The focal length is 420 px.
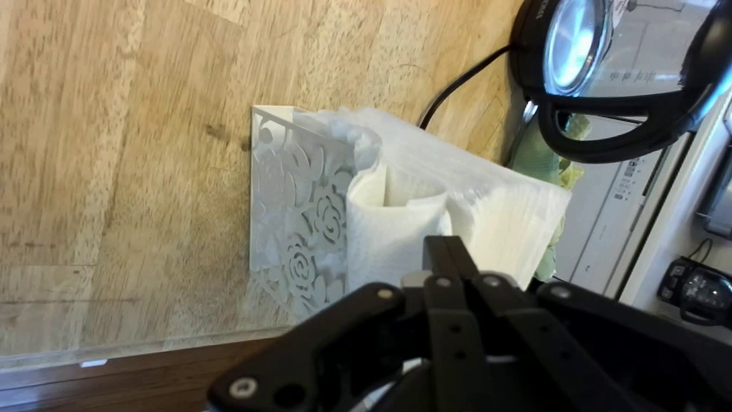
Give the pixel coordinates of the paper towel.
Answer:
[385,243]

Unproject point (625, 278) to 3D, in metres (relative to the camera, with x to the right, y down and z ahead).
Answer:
(0.886, 0.242, 1.452)

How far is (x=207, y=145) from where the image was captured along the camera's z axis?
325 millimetres

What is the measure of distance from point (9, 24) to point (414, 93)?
12.94 inches

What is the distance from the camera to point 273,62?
0.336m

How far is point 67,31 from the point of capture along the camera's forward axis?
0.250 meters

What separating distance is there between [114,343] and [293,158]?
0.214m

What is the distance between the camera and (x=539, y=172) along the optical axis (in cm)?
58.4

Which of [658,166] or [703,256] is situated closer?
[658,166]

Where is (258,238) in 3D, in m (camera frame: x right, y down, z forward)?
(-0.095, 0.026, 0.363)

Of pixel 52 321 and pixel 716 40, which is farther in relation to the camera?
pixel 716 40

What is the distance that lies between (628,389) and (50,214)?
1.073 ft

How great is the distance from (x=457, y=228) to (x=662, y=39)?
1.581ft

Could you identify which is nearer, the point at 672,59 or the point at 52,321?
the point at 52,321

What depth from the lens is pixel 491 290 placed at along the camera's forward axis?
122mm

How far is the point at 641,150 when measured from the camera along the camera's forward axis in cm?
45.0

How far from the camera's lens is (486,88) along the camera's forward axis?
526mm

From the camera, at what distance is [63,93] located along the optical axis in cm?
25.9
